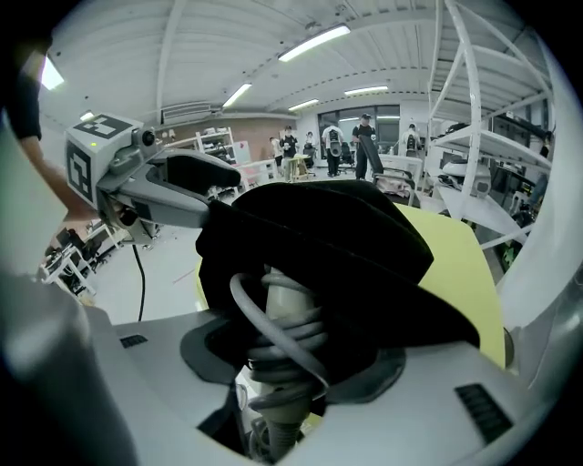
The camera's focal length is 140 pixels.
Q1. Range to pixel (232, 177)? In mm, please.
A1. Roughly 156 millimetres from the viewpoint.

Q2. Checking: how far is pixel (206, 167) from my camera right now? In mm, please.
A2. That's 141 millimetres.

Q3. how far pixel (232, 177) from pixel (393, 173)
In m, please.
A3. Close to 1.709 metres.

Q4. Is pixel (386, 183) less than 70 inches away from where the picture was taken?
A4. Yes

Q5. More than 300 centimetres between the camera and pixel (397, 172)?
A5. No

